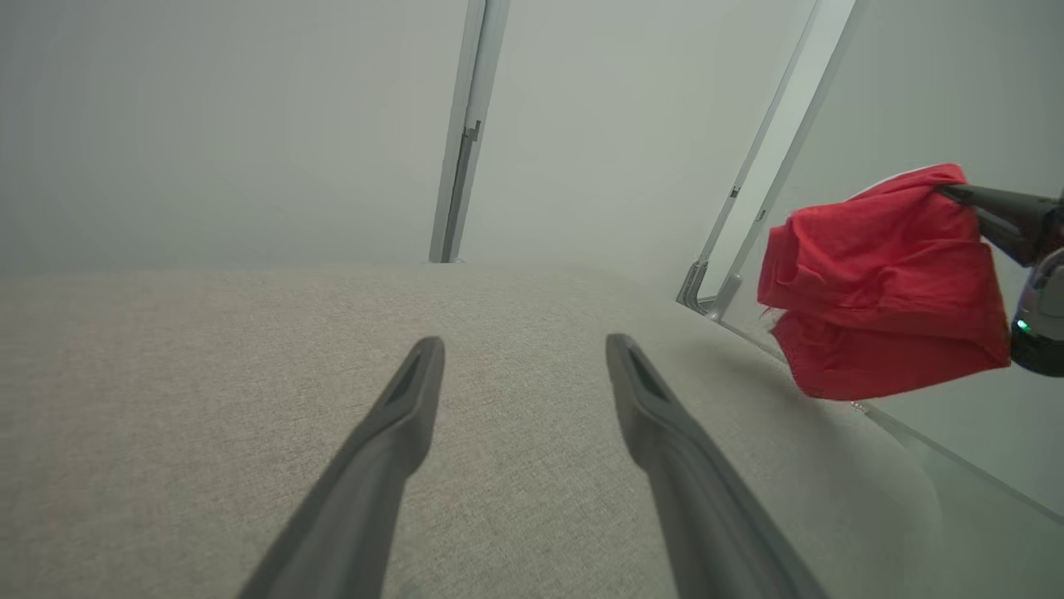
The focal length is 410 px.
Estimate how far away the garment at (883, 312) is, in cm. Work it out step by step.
Physical span: about 15.6 cm
Edges: (854, 197), (904, 391)
Apparent span = sqrt((904 - 854)^2 + (391 - 197)^2) = 200 px
Depth = focal length * physical span / apparent span = 410 * 15.6 / 200 = 32.0 cm
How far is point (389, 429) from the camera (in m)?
0.074
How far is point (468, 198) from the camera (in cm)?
76.4
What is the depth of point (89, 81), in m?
0.402
